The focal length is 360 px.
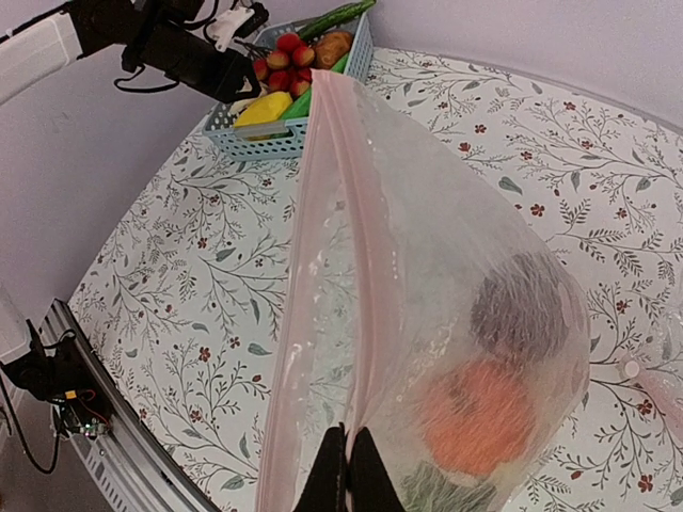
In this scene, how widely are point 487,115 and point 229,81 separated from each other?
0.34 m

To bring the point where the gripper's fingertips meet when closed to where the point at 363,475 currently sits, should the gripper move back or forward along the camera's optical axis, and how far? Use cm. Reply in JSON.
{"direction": "back", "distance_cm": 2.5}

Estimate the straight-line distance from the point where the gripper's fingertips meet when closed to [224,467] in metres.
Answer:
0.34

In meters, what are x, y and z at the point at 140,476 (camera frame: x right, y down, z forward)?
(-0.260, 0.285, 0.357)

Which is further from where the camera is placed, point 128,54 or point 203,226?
point 203,226

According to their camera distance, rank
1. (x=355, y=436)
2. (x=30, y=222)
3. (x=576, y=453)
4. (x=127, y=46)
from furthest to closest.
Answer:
(x=30, y=222) → (x=127, y=46) → (x=576, y=453) → (x=355, y=436)

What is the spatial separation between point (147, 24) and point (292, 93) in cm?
27.6

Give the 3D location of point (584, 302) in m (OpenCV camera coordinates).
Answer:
(0.245, 0.049, 0.312)

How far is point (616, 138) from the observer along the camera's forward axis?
373mm

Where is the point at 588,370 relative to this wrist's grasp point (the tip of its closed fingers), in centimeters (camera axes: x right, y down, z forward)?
(23.2, 5.8, 18.6)

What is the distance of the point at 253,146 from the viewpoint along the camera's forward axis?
0.50 metres

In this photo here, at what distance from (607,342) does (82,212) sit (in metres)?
0.82

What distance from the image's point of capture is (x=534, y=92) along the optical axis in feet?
1.46

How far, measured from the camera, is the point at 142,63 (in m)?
0.32

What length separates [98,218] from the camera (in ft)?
1.96

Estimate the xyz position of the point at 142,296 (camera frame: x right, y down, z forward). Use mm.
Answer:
(-300, 62, 487)

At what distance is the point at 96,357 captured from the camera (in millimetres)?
469

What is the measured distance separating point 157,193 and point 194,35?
0.32 m

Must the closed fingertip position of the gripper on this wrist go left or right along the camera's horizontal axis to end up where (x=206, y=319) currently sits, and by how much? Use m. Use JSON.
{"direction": "left", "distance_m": 0.174}

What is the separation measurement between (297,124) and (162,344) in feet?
1.10

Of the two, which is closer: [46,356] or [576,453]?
[576,453]

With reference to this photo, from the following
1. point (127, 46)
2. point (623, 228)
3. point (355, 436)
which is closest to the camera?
point (355, 436)

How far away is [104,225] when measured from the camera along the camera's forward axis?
612mm

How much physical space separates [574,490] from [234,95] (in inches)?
22.87

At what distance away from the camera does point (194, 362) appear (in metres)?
0.41

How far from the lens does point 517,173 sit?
397mm

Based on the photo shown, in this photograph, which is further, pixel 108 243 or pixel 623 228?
pixel 108 243
